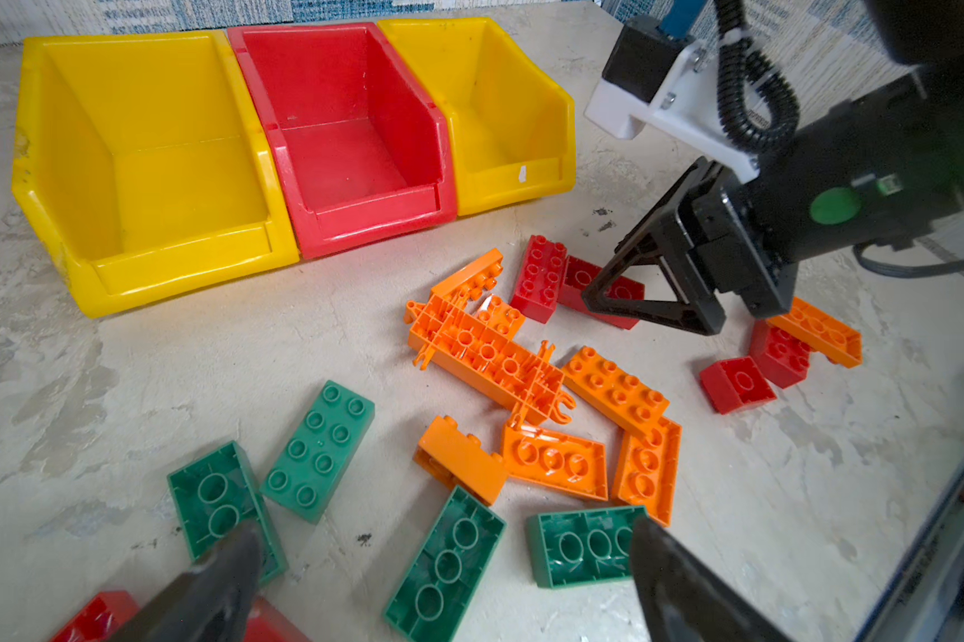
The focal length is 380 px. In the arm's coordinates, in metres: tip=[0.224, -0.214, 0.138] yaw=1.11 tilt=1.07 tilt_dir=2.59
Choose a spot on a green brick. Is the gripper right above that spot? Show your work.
Green brick: at (429, 602)
Where the gripper would land: (406, 565)
Offset right in the image ≈ 0.012 m
Offset up in the image ≈ -0.014 m
Image right, in the arm's axes = (cos(yaw), sin(yaw)) = (cos(1.11), sin(1.11)) = (0.445, 0.896)
Image up, in the arm's axes = (-sin(yaw), cos(yaw)) = (-0.896, 0.445)
Move = offset right · image right + offset up · image up = 0.012 · (0.445, 0.896) + (-0.014) · (-0.896, 0.445) = (0.018, 0.005) m
New position = tip + move = (0.224, -0.214) + (0.018, 0.005) = (0.242, -0.209) m
Distance to move = √(0.018² + 0.005²) = 0.019 m
Lined up (within 0.02 m)? 0.019 < 0.02, so yes
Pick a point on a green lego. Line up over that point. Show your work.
Green lego: at (303, 478)
Where the gripper would land: (406, 565)
Offset right in the image ≈ -0.054 m
Offset up in the image ≈ 0.035 m
Image right, in the arm's axes = (cos(yaw), sin(yaw)) = (cos(1.11), sin(1.11)) = (0.445, 0.896)
Image up, in the arm's axes = (-sin(yaw), cos(yaw)) = (-0.896, 0.445)
Move = offset right · image right + offset up · image up = -0.054 · (0.445, 0.896) + 0.035 · (-0.896, 0.445) = (-0.055, -0.033) m
New position = tip + move = (0.224, -0.214) + (-0.055, -0.033) = (0.169, -0.247) m
Distance to move = √((-0.055)² + (-0.033)²) = 0.064 m
Lined up already (within 0.02 m)? 0.064 ≥ 0.02, so no
